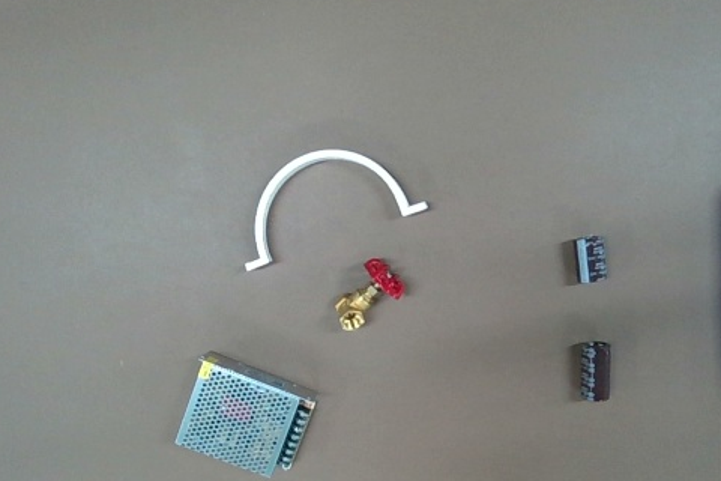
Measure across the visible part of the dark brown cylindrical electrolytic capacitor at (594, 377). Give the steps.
Physical span ~ 6.4 cm
Edge pixels: (594, 400), (596, 342)
Span in the image = sqrt((596 - 594)**2 + (400 - 342)**2) = 58 px
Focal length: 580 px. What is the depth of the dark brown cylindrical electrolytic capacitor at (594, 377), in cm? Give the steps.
Distance = focal length * physical span / span in the image = 580 * 6.4 / 58 = 64.0 cm
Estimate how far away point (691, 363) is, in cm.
65.4
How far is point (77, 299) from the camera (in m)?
0.634
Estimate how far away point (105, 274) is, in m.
0.630
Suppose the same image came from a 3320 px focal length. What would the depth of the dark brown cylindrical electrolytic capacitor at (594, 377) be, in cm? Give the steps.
Distance = focal length * physical span / span in the image = 3320 * 6.4 / 58 = 366.3 cm
